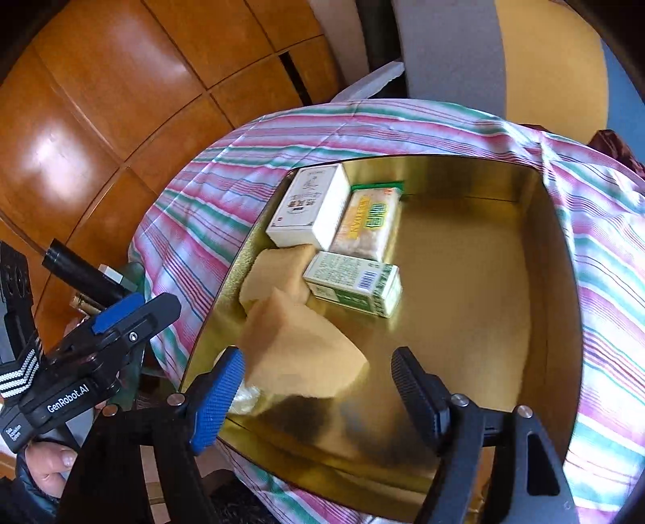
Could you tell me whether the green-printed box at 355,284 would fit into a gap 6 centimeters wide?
yes
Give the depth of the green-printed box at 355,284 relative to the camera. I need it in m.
0.182 meters
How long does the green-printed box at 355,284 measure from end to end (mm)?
79 millimeters
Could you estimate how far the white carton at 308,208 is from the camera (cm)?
22.1 centimeters
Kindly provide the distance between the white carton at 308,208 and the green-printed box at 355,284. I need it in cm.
8.7 centimeters
